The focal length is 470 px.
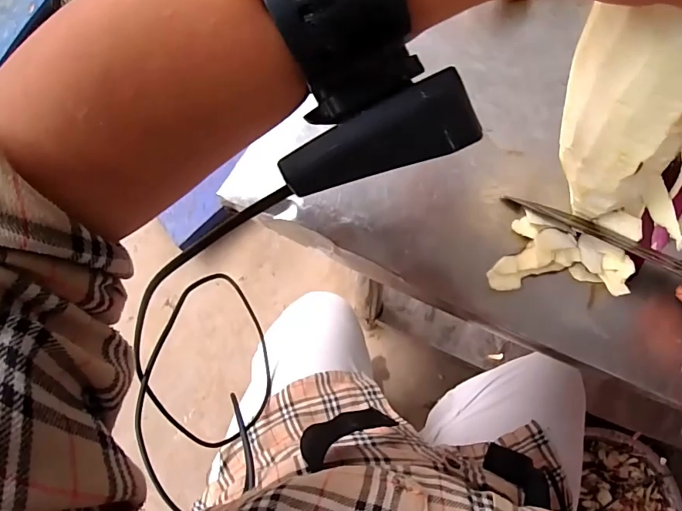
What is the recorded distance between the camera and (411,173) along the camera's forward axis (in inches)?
11.37

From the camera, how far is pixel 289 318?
0.635 meters

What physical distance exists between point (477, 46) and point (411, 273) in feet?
0.608

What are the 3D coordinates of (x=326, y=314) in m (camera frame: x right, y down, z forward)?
(-0.020, 0.077, 0.624)

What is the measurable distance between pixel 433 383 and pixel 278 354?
52.3 cm

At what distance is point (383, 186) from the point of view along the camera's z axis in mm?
285

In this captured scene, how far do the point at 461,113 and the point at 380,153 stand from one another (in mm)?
31

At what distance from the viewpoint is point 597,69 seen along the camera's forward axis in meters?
0.191

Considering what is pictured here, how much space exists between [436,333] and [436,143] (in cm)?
71.6

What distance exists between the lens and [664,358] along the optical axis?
0.253 metres

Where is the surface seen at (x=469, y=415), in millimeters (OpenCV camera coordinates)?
(157, 205, 564)

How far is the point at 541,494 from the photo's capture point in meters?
0.300

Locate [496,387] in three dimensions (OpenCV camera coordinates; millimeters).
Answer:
(200, 175, 580)

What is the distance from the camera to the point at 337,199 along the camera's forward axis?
285 mm

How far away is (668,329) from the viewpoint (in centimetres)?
26.0

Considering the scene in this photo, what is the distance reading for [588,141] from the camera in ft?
0.716
